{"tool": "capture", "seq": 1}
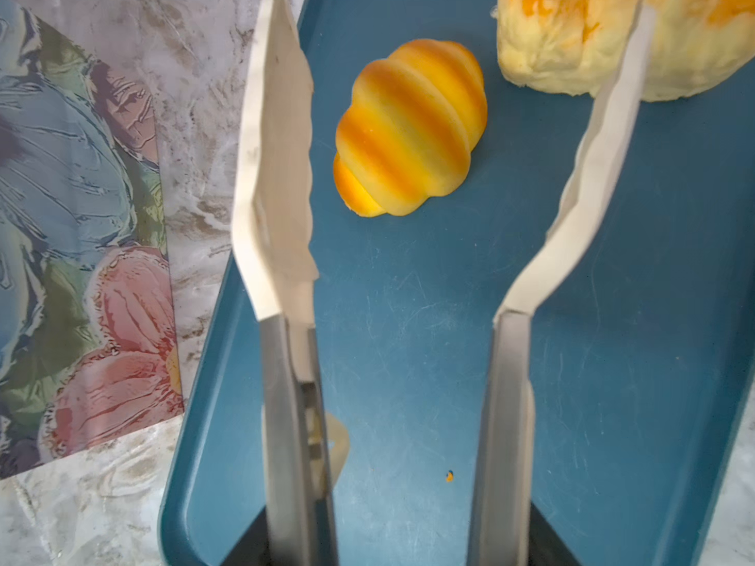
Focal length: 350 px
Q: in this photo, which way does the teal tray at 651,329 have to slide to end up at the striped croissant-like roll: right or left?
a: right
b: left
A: b: left
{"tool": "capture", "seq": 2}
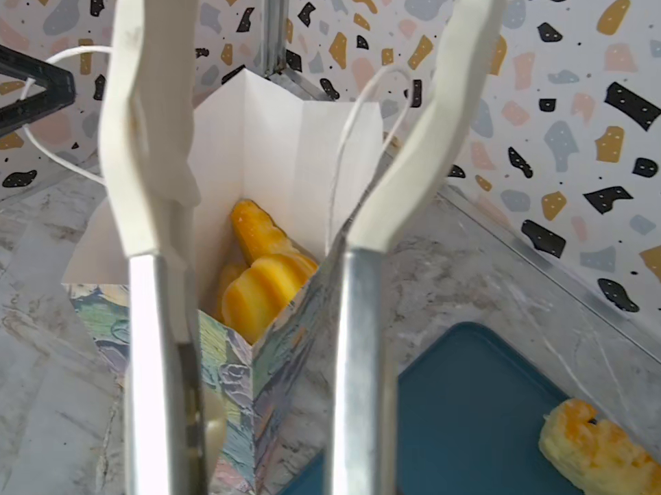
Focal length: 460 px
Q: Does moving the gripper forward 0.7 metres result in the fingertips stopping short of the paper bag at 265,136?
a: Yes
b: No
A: b: No
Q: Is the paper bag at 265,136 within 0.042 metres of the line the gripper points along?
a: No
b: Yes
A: b: Yes
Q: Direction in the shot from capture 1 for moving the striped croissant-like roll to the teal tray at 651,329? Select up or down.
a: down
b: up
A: a: down
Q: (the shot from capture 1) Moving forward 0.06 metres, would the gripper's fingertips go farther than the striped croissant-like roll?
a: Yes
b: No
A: b: No
